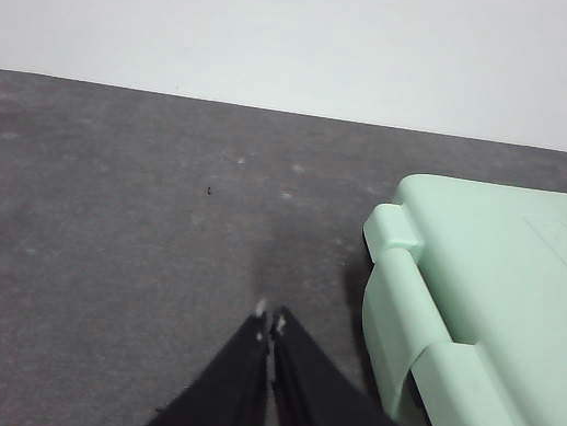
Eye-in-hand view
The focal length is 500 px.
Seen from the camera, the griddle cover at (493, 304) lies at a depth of 9.2 inches.
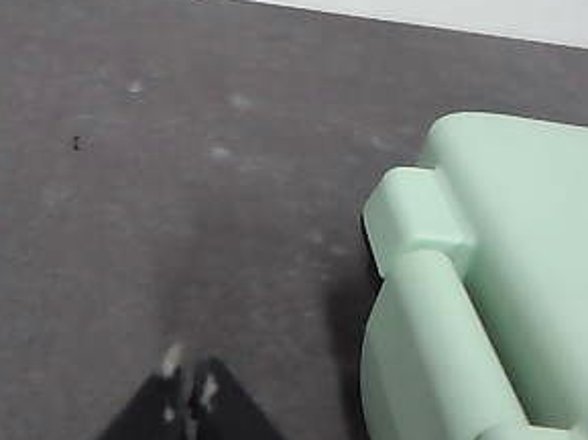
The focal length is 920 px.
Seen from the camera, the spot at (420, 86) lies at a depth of 24.6 inches.
